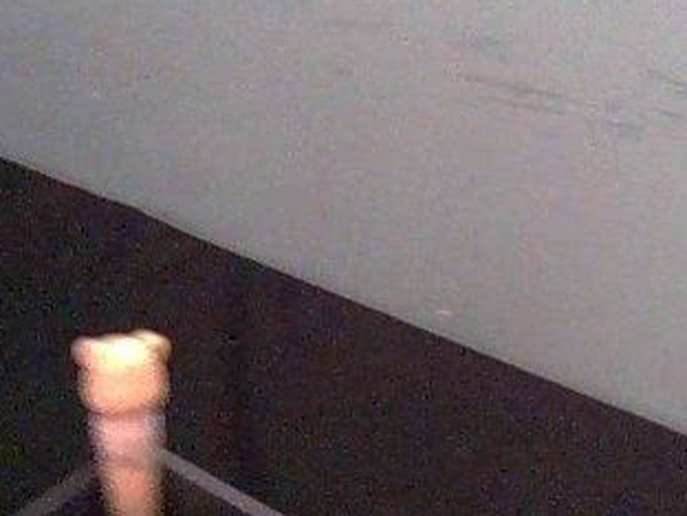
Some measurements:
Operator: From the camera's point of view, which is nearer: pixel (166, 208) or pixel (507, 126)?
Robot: pixel (507, 126)
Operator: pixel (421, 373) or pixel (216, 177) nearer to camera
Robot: pixel (421, 373)
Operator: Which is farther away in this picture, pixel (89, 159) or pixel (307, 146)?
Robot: pixel (89, 159)
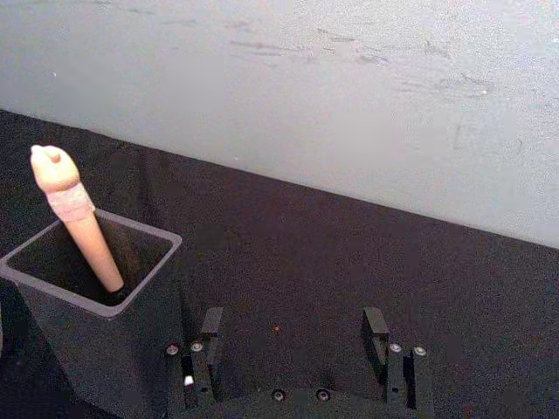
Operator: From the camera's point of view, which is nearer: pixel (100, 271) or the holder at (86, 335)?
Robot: the holder at (86, 335)
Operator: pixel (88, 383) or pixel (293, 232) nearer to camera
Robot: pixel (88, 383)
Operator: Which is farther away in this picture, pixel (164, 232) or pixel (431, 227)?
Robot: pixel (431, 227)
